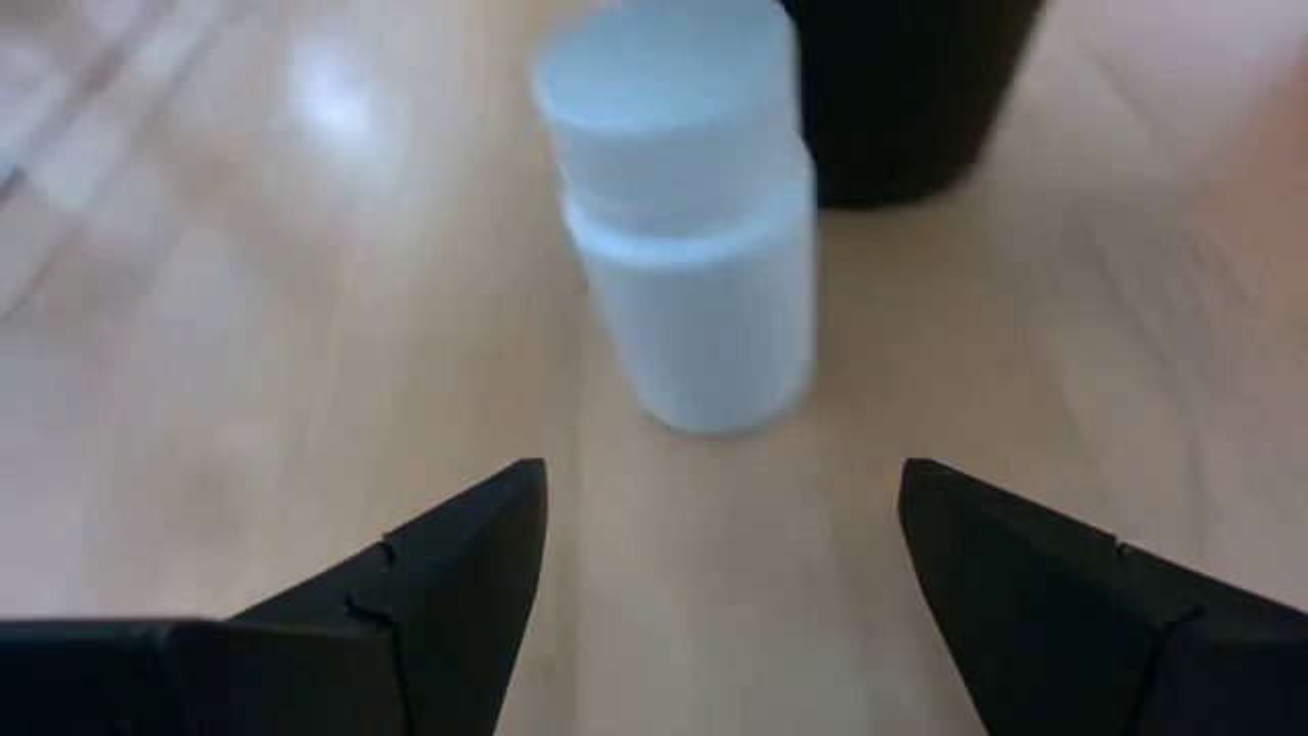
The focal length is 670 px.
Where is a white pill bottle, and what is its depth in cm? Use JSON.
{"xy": [665, 90], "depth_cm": 8.5}
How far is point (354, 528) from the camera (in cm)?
13.9
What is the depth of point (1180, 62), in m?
0.174
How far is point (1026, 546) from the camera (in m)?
0.074
